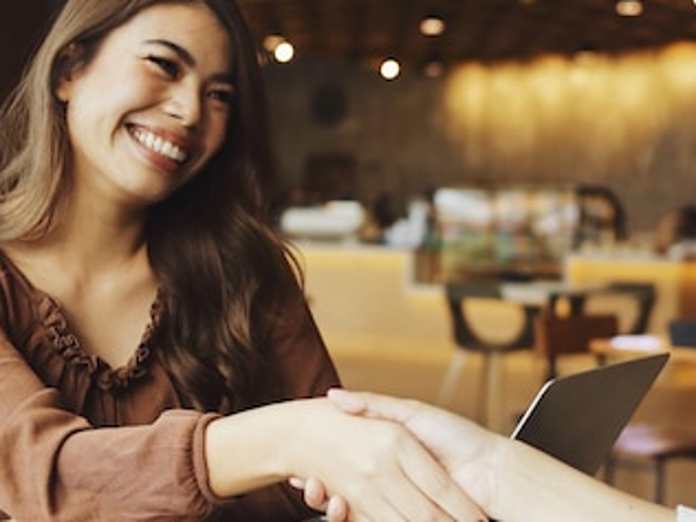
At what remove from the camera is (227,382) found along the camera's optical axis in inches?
71.9

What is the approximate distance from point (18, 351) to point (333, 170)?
1672cm

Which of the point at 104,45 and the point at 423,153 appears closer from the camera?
the point at 104,45

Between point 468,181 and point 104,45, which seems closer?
point 104,45

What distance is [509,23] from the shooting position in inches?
524

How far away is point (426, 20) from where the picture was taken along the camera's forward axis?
12.1 meters

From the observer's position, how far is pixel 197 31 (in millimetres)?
1757

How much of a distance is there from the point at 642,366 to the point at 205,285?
791 millimetres

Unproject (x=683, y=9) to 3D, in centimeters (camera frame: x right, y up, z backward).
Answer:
(339, 254, -1202)

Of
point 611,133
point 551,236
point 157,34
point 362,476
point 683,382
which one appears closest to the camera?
point 362,476

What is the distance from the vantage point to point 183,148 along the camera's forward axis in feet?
5.74

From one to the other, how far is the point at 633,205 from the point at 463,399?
292 inches

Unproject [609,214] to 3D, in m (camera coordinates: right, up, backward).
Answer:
(2.88, 0.51, -13.17)

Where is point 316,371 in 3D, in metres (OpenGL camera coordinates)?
(-0.05, -0.18, -1.96)

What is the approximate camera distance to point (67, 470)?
129 cm

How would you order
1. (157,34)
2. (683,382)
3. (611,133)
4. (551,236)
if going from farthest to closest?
(611,133) → (551,236) → (683,382) → (157,34)

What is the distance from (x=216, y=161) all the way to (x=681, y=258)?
332 inches

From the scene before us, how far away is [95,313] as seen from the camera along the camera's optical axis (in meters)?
1.81

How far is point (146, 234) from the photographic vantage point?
1.94 metres

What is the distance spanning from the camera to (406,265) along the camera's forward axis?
37.1 ft

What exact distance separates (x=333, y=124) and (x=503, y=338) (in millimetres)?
8709

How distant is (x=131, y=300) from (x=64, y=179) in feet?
0.66

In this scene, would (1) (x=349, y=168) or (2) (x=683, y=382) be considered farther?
(1) (x=349, y=168)
